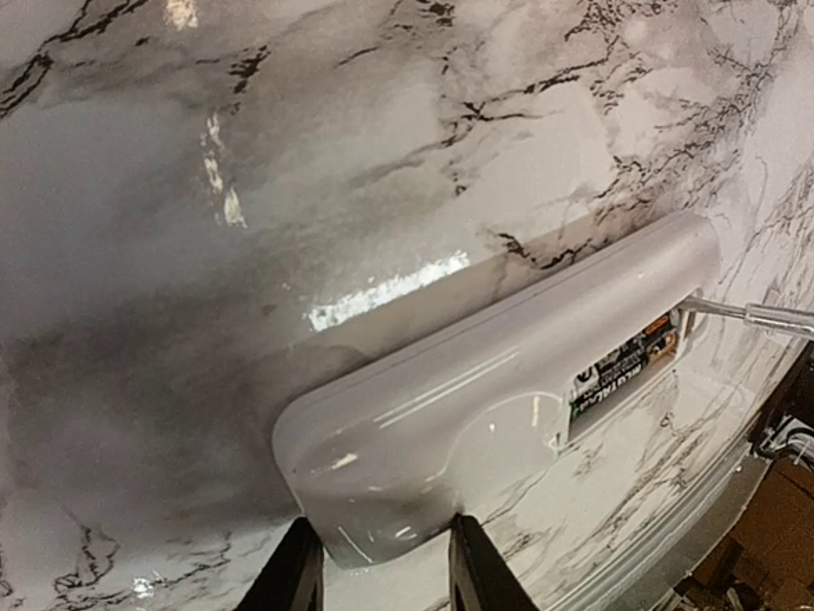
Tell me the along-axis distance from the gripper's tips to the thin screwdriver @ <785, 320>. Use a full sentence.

Looking down the gripper's axis, the fingertips are behind the thin screwdriver @ <785, 320> by 1.6 cm.

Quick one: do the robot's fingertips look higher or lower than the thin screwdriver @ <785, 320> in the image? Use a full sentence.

In the image, the robot's fingertips appear lower than the thin screwdriver @ <785, 320>.

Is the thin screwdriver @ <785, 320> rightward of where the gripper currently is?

yes

